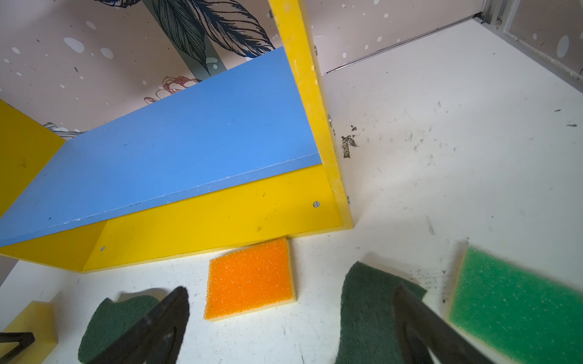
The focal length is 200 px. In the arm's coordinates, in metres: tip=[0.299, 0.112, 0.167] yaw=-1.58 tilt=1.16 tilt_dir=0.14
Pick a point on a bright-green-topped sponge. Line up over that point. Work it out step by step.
Bright-green-topped sponge: at (517, 303)
Going straight down, the gripper lands at: (337, 326)
Error right in the image: about 0.146 m
Error up in the image: about 0.011 m
Image right, in the arm's axes = (cos(yaw), sin(yaw)) = (cos(-1.58), sin(-1.58)) = (-0.009, -1.000)
Image up, in the arm's axes = (-sin(yaw), cos(yaw)) = (1.000, -0.009)
Move = error right * image right + error up * image up = 0.146 * (-0.009, -1.000) + 0.011 * (1.000, -0.009) = (0.010, -0.146) m
New position = tip + move = (0.299, 0.112) + (0.010, -0.146) = (0.309, -0.034) m
Length of the move = sqrt(0.010^2 + (-0.146)^2) = 0.146 m
Lined up to begin with (within 0.02 m)? 0.146 >= 0.02, so no
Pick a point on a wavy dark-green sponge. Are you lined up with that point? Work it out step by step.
Wavy dark-green sponge: at (372, 303)
Going straight down, the gripper lands at: (337, 326)
Error right in the image: about 0.035 m
Error up in the image: about 0.016 m
Image right, in the arm's axes = (cos(yaw), sin(yaw)) = (cos(-1.58), sin(-1.58)) = (-0.009, -1.000)
Image up, in the arm's axes = (-sin(yaw), cos(yaw)) = (1.000, -0.009)
Move = error right * image right + error up * image up = 0.035 * (-0.009, -1.000) + 0.016 * (1.000, -0.009) = (0.016, -0.035) m
New position = tip + move = (0.299, 0.112) + (0.016, -0.035) = (0.315, 0.077) m
Length of the move = sqrt(0.016^2 + (-0.035)^2) = 0.038 m
Lined up (within 0.02 m)? 0.038 >= 0.02, so no
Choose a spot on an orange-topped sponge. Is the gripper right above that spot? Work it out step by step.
Orange-topped sponge: at (251, 278)
Going straight down, the gripper lands at: (337, 326)
Error right in the image: about -0.101 m
Error up in the image: about 0.048 m
Image right, in the arm's axes = (cos(yaw), sin(yaw)) = (cos(-1.58), sin(-1.58)) = (-0.009, -1.000)
Image up, in the arm's axes = (-sin(yaw), cos(yaw)) = (1.000, -0.009)
Move = error right * image right + error up * image up = -0.101 * (-0.009, -1.000) + 0.048 * (1.000, -0.009) = (0.049, 0.101) m
New position = tip + move = (0.299, 0.112) + (0.049, 0.101) = (0.348, 0.213) m
Length of the move = sqrt(0.049^2 + 0.101^2) = 0.112 m
Lined up (within 0.02 m)? 0.112 >= 0.02, so no
